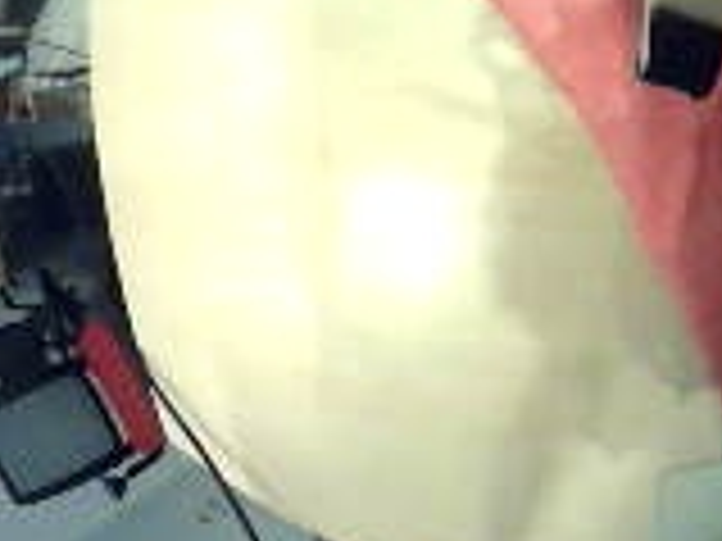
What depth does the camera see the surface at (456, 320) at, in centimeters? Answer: 11.3 centimeters, roughly.
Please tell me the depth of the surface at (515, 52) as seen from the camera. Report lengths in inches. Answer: The camera is 3.2 inches from the surface at (515, 52).
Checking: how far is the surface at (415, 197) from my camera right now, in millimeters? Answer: It's 107 millimeters away.
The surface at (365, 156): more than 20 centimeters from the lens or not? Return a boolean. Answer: False
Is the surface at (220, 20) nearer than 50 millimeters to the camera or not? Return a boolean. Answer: False
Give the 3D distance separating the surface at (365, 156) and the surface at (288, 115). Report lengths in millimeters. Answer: Close to 36 millimeters.
